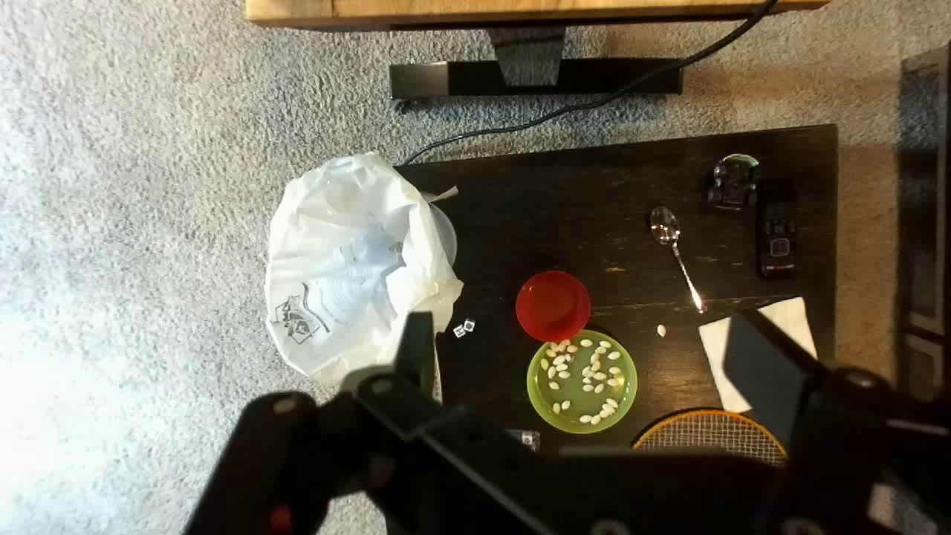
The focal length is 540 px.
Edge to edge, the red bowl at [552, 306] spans 12.6cm.
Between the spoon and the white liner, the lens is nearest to the white liner.
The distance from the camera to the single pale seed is 91.5cm.
